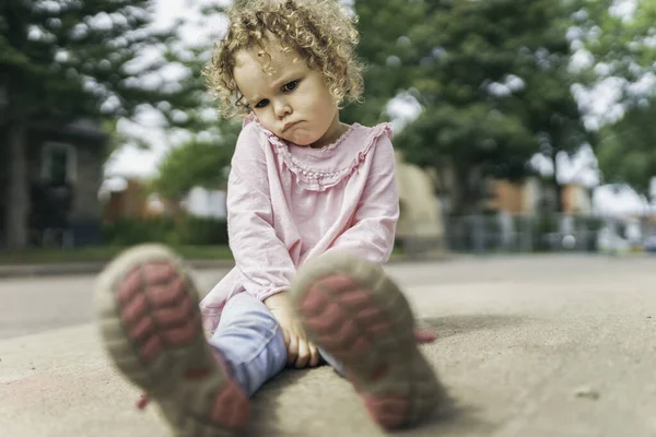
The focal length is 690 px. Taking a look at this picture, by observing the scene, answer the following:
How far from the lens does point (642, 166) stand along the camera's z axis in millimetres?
24250

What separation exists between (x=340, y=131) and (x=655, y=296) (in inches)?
63.4

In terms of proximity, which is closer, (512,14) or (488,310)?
(488,310)

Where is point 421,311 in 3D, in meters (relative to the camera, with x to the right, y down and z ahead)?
(0.43, 0.43, 3.15)

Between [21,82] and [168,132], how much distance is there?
2.89 metres

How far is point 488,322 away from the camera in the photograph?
7.69ft

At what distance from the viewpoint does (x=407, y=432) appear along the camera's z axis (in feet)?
4.34

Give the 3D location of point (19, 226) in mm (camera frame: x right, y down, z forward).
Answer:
(-6242, 166, 13891)

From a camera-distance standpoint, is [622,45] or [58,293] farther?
[622,45]

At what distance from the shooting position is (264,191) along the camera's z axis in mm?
2131

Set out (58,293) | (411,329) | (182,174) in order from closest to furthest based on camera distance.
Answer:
(411,329)
(58,293)
(182,174)

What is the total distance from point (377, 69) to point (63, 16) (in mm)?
9166

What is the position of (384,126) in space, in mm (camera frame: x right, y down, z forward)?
(187, -307, 2287)

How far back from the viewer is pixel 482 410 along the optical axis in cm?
139

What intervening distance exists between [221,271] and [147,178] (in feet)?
107

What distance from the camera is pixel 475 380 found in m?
1.55

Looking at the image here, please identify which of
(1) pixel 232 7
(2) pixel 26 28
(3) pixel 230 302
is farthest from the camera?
(2) pixel 26 28

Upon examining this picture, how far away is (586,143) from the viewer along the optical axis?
81.5 ft

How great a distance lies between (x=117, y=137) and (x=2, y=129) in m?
7.68

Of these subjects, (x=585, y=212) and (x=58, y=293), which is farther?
(x=585, y=212)

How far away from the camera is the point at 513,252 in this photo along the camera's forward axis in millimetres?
19516

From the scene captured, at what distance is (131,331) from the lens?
1.18 m

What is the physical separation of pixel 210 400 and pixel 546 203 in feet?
110
